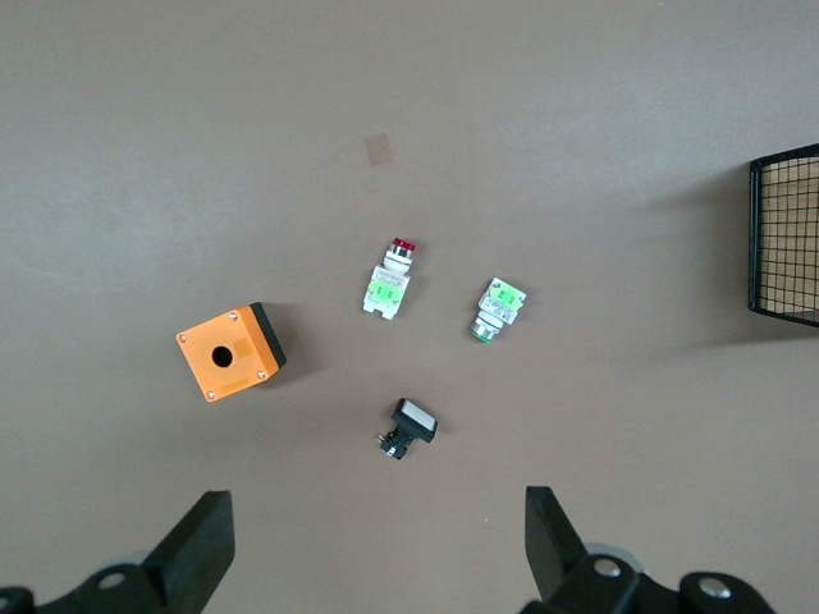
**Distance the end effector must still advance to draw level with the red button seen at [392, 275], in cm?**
35

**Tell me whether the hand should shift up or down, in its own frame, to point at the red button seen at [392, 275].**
up

